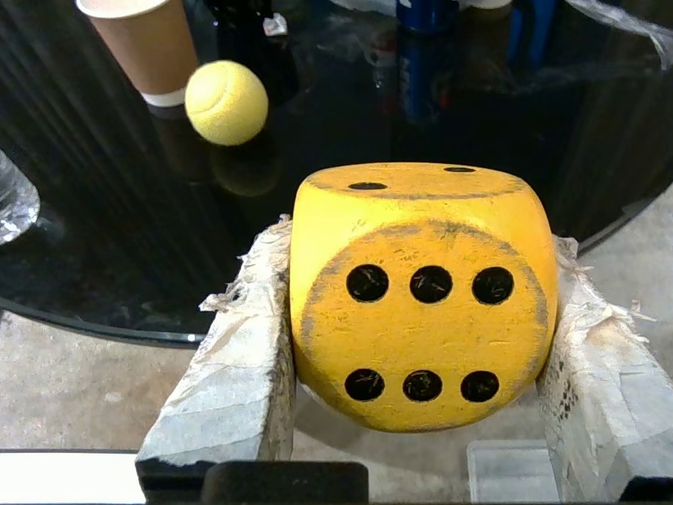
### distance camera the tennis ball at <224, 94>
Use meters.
0.360

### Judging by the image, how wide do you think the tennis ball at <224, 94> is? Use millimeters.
63

